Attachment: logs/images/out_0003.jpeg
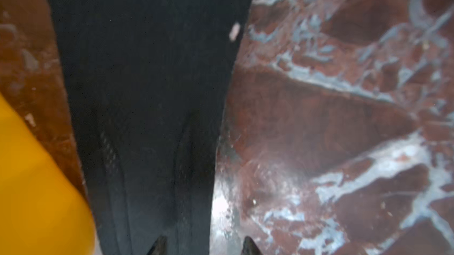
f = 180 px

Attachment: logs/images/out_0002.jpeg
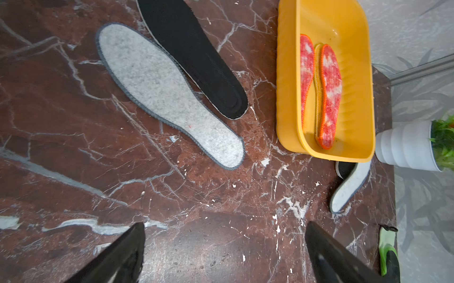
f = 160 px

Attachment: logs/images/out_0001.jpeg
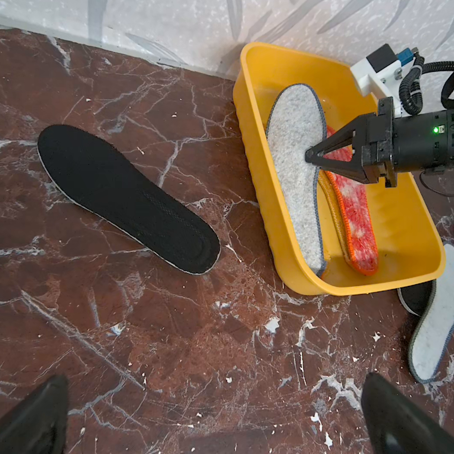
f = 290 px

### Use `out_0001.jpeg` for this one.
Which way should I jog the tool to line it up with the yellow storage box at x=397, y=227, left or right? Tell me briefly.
The yellow storage box at x=397, y=227? right.

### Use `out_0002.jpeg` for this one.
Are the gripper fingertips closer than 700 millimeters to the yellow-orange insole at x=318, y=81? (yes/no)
yes

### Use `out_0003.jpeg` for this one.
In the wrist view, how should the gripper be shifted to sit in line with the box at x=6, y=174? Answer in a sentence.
Adjust 79 millimeters to the left and 44 millimeters up.

